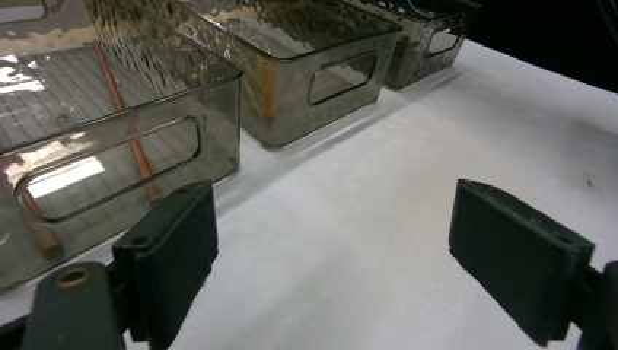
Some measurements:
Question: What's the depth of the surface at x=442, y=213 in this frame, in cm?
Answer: Roughly 23.1 centimetres.

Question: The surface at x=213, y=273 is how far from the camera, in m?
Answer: Roughly 0.173 metres.

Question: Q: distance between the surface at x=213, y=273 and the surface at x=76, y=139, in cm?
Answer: Roughly 9.2 centimetres.

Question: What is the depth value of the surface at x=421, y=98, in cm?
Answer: Roughly 35.8 centimetres.

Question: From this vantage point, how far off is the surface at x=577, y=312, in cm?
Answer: Roughly 6.6 centimetres.

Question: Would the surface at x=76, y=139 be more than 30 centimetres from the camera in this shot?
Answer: No.

